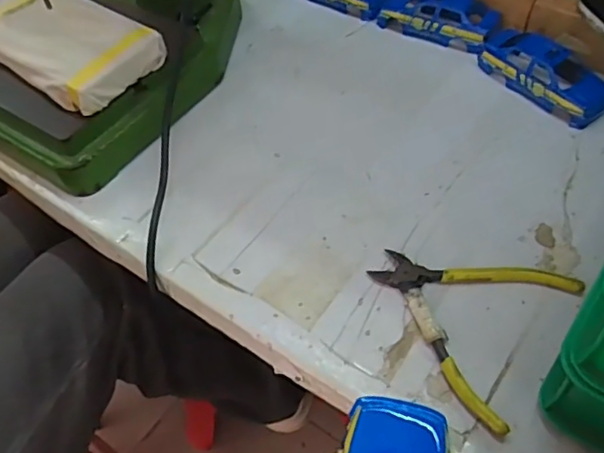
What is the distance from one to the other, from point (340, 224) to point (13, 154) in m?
0.31

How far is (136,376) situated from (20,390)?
0.13 meters

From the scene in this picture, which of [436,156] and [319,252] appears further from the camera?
[436,156]

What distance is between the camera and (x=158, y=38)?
518mm

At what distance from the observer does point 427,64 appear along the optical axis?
0.58 m

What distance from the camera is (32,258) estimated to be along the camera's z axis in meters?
0.60

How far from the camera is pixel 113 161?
0.51m

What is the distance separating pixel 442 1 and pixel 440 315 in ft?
1.12

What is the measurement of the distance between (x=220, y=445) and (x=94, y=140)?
2.489 ft

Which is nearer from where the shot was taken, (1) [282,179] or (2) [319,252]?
(2) [319,252]

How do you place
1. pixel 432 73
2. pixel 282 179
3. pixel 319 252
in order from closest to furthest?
1. pixel 319 252
2. pixel 282 179
3. pixel 432 73

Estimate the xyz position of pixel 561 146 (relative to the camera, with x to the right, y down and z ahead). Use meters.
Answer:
(0.231, -0.071, 0.499)

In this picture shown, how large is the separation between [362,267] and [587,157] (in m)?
0.23

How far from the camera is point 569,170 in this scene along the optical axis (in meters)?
0.48

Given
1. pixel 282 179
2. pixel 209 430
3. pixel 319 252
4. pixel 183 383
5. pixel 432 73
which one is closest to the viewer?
pixel 319 252

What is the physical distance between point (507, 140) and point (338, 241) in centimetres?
18.5

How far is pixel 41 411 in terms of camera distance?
0.54 metres

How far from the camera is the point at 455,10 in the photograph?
0.57m

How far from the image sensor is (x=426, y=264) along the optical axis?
43.3 cm

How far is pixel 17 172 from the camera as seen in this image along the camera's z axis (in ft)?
1.76

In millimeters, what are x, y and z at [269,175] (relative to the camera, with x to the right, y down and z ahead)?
(-28, -45, 505)

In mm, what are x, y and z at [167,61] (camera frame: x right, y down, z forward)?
(-125, -154, 535)

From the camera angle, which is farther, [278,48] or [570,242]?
[278,48]
